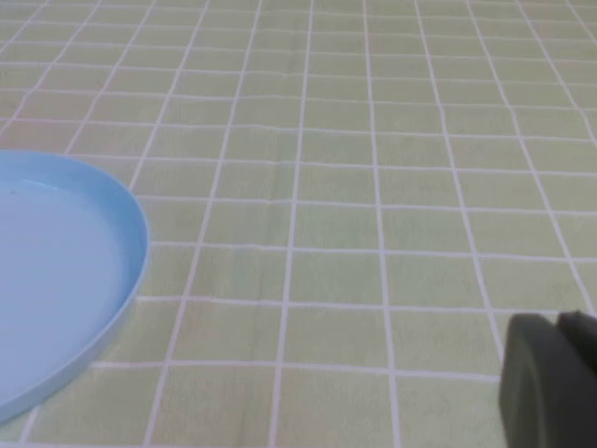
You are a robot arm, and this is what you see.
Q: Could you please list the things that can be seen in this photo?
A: A round light-blue plate, a surface with a grid of pale lines, and a dark object at the lower right edge are in view.
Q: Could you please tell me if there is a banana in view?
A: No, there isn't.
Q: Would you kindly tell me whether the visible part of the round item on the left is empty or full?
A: It looks empty.
Q: How far back from the lens is the blue plate @ 39,274? I need it in millimeters.
A: 332
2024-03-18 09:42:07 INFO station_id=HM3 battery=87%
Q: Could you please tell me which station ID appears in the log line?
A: The station ID in the log line is HM3.
